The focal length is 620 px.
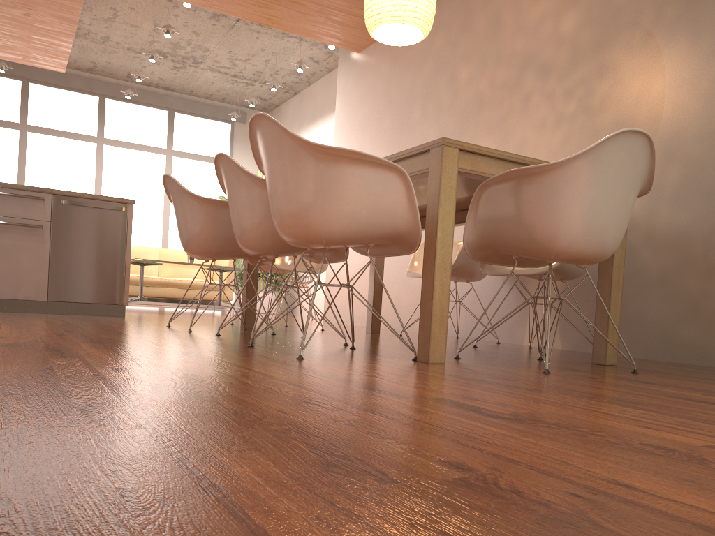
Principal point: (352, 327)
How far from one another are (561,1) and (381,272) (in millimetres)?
2112

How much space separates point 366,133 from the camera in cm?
613

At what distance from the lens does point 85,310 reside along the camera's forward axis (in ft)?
15.0

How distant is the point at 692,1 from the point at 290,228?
2.59 m

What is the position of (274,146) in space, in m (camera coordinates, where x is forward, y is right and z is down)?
(2.20, -0.28, -0.65)

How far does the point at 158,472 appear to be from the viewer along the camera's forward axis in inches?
26.0

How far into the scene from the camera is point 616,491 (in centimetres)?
69

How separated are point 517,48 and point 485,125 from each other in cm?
55

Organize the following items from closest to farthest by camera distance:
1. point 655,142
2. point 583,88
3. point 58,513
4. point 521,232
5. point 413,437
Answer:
point 58,513, point 413,437, point 521,232, point 655,142, point 583,88

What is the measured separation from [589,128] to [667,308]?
123cm

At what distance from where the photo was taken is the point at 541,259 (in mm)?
2352

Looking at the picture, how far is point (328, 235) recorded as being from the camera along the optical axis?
2214 mm

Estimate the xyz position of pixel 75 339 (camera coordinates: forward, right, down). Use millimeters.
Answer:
(2342, -1053, 44)

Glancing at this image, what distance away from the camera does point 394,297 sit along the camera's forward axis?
18.3ft

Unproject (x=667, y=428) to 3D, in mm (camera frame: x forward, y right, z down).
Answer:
(1144, 583, 186)

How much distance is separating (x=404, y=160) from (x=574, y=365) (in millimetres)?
1104

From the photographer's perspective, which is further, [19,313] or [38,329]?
[19,313]

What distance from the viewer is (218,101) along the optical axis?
33.0 feet

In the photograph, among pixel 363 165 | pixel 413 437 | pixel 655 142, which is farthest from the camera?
pixel 655 142

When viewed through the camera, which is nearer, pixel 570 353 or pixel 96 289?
pixel 570 353

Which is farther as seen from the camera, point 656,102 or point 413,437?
point 656,102

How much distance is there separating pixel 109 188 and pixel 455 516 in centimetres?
983

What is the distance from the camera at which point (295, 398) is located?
1223 mm
